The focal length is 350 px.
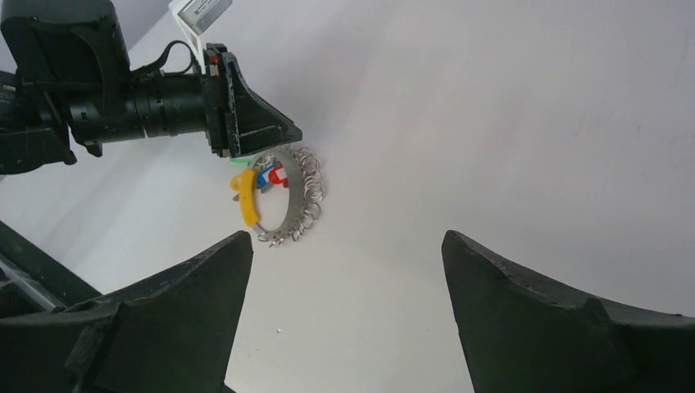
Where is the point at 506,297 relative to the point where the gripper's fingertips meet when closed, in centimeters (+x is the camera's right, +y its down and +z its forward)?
(4.2, 0.9, -5.9)

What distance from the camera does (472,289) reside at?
0.380 ft

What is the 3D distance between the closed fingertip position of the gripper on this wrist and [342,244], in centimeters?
25.2

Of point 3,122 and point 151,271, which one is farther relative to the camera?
point 151,271

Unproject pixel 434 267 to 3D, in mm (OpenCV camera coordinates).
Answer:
(87, 73, 364)

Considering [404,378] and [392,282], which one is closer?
[404,378]

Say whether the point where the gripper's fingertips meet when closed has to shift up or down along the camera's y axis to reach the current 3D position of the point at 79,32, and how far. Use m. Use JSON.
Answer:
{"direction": "up", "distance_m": 0.133}

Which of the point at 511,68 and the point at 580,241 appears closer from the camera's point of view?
the point at 580,241

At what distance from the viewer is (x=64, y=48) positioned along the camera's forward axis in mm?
253

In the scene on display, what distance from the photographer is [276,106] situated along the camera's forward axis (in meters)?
0.525

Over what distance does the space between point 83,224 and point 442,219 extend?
49.6 cm

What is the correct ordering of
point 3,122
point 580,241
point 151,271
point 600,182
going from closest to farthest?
point 3,122 < point 580,241 < point 600,182 < point 151,271

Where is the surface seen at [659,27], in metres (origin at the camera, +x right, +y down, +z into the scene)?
(0.390, -0.215, 0.442)

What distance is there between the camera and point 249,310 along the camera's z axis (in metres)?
0.385

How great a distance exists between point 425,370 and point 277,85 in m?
0.440

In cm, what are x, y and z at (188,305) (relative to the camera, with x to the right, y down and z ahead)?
(-4.2, 2.8, 9.1)

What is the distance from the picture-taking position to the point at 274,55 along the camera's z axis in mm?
581

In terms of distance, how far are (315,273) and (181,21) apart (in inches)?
10.69

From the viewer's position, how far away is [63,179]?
0.553m

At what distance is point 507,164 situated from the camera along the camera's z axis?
400 mm

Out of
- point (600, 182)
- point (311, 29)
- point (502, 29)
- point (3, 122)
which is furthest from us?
point (311, 29)

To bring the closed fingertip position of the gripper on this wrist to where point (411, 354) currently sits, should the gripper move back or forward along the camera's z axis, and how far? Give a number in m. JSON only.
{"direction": "forward", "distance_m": 0.181}

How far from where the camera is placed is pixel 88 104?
0.944 feet

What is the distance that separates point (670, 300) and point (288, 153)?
42.2 cm

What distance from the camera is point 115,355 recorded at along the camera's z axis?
63mm

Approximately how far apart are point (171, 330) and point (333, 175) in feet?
1.204

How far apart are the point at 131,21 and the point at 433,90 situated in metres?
0.673
